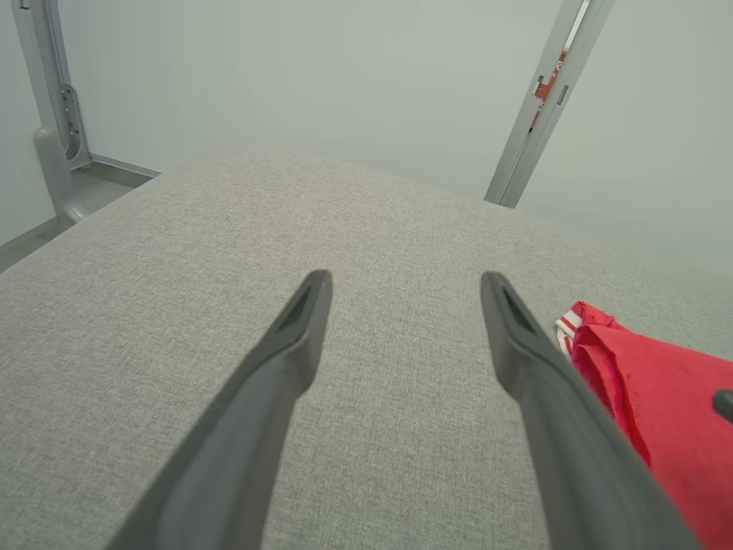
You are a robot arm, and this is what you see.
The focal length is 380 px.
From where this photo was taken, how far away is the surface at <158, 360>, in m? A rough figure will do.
Maybe 0.22 m.
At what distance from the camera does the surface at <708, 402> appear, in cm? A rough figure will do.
Roughly 21 cm from the viewpoint.
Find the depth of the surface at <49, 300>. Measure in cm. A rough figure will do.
About 25 cm from the camera.
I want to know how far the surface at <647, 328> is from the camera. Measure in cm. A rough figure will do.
Estimated at 31 cm.
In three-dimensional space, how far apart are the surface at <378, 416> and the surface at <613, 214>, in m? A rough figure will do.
roughly 0.77 m
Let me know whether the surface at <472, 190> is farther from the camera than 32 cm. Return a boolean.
true
